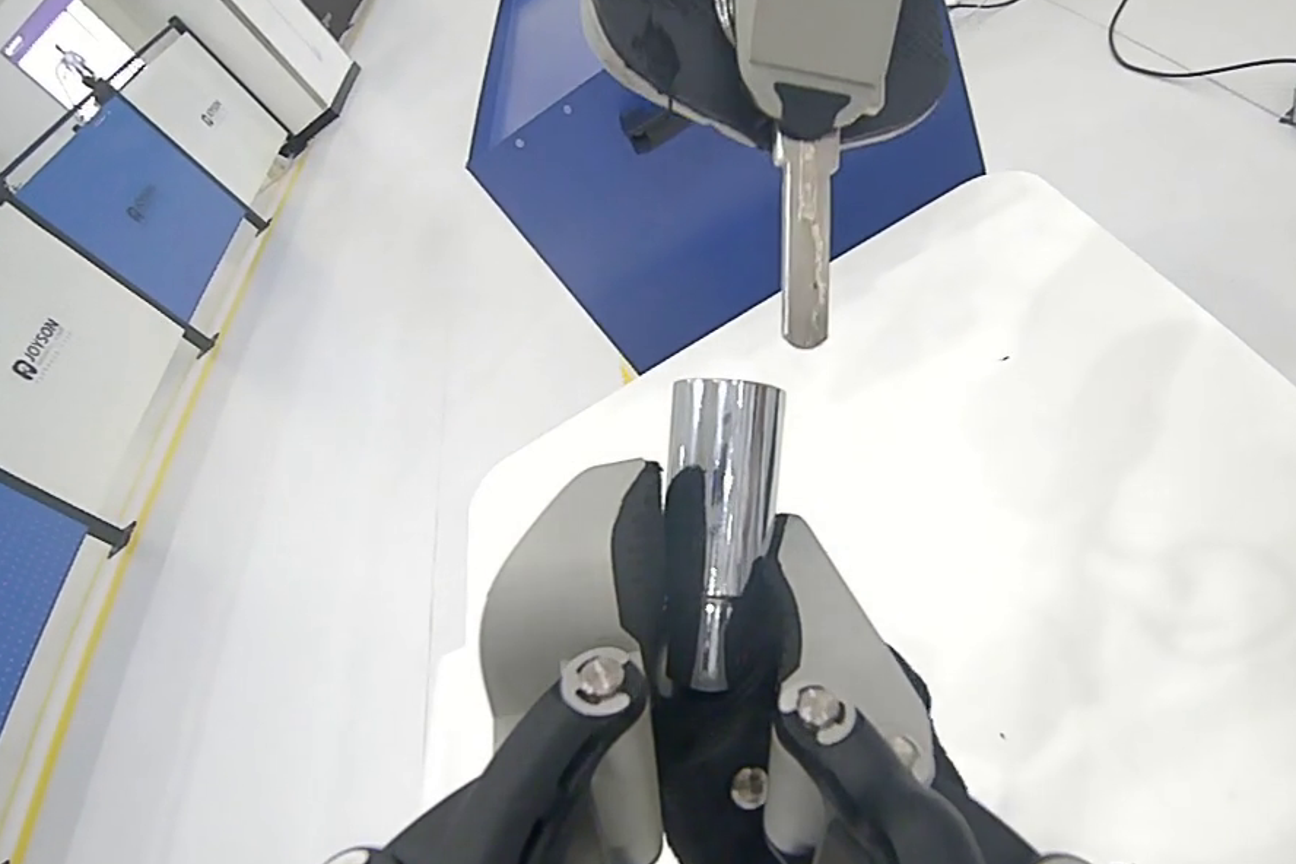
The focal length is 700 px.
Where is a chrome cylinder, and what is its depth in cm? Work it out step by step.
Pixel: (726, 475)
Opposite edges: (703, 690), (729, 380)
Size in the image = sqrt((729 - 703)^2 + (690 - 380)^2) = 311 px
Real size: about 5.1 cm
Distance from the camera = focal length * real size / size in the image = 700 * 5.1 / 311 = 11.5 cm
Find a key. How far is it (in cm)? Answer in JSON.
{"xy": [803, 231], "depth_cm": 10.8}
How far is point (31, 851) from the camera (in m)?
2.025
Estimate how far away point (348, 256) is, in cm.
343.1
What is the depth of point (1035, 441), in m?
0.436
